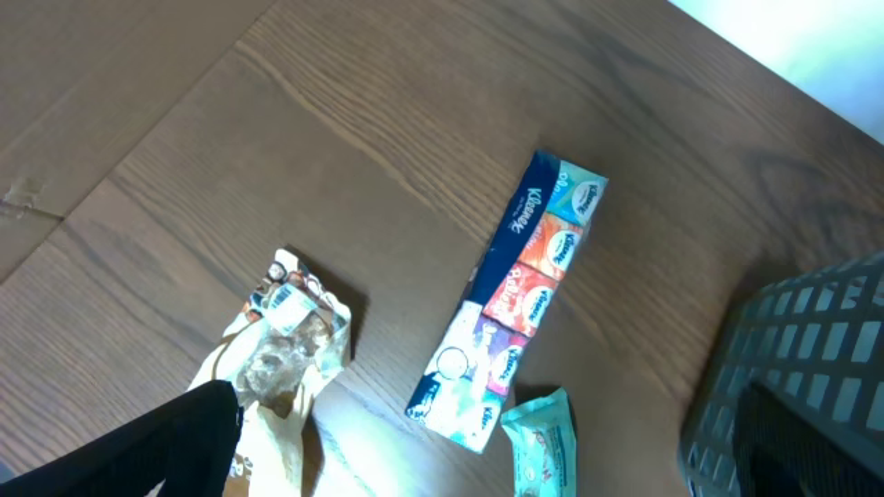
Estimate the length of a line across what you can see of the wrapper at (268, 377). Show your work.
True span ≈ 11.0 cm
Edges: (209, 356), (316, 394)
Apparent span = √((316 − 209)² + (394 − 356)²) = 114 px
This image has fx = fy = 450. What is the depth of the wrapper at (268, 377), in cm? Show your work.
Distance from the camera = focal length × true span ÷ apparent span = 450 × 11.0 ÷ 114 = 43.4 cm
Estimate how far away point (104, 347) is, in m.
0.45
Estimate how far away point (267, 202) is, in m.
0.47
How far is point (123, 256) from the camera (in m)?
0.46
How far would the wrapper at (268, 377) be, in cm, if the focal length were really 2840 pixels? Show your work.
Distance from the camera = focal length × true span ÷ apparent span = 2840 × 11.0 ÷ 114 = 274.0 cm
